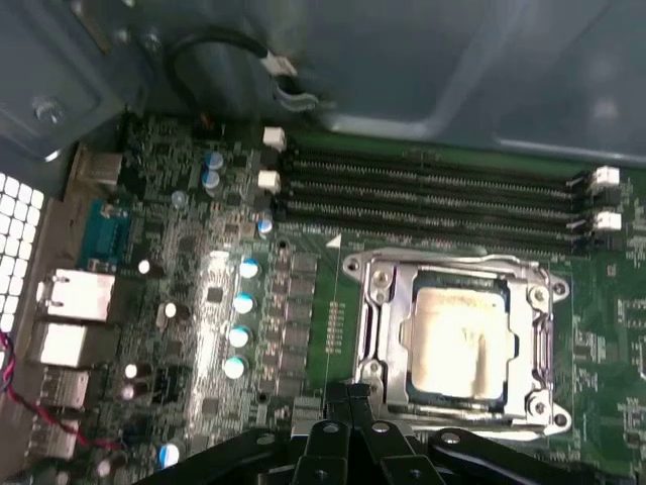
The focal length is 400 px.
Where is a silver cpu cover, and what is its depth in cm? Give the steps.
Position in the image: (456, 328)
Edges: (358, 338), (551, 349)
Apparent size = sqrt((551 - 358)^2 + (349 - 338)^2) = 193 px
Real size ≈ 8.3 cm
Distance from the camera = focal length * real size / apparent size = 400 * 8.3 / 193 = 17.2 cm
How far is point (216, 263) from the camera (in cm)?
17.8
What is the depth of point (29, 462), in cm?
14.6
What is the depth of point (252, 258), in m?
0.179
